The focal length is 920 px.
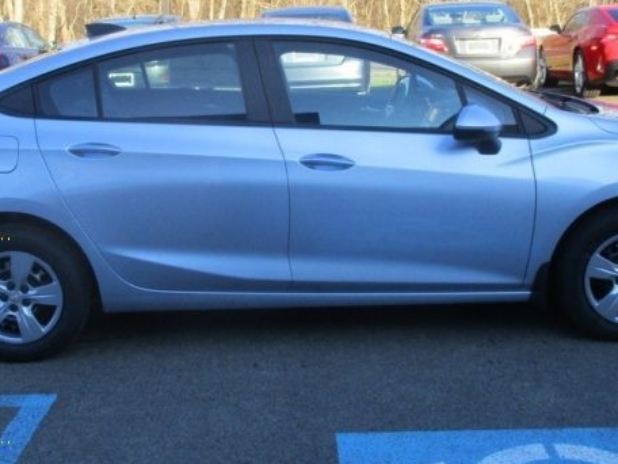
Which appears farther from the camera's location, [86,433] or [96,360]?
[96,360]

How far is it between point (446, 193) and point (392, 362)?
32.7 inches

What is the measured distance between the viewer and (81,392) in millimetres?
4093

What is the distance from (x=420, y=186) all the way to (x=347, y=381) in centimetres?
96

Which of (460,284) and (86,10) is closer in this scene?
(460,284)

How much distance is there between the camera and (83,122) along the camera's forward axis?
434 centimetres

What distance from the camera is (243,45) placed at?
4.46 metres

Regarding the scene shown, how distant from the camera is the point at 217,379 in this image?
424cm

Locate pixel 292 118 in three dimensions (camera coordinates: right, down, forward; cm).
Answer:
(-8, -54, 438)

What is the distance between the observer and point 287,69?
4445mm

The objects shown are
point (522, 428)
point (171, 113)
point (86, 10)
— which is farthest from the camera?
point (86, 10)

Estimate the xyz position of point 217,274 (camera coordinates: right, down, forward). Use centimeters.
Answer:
(-44, 20, 439)

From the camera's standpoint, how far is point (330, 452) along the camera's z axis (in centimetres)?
352

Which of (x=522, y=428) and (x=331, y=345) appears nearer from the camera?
(x=522, y=428)

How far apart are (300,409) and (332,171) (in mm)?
1104

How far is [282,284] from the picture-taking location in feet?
14.5

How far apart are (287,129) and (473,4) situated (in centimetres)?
1204

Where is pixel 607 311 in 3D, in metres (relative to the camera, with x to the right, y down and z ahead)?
(1.42, 0.37, 4.51)

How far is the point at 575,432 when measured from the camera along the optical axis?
364cm

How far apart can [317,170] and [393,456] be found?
141 cm

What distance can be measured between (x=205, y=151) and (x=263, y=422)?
1.29 m

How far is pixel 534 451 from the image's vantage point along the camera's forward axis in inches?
138

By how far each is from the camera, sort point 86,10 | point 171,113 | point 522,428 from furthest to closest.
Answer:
point 86,10 → point 171,113 → point 522,428
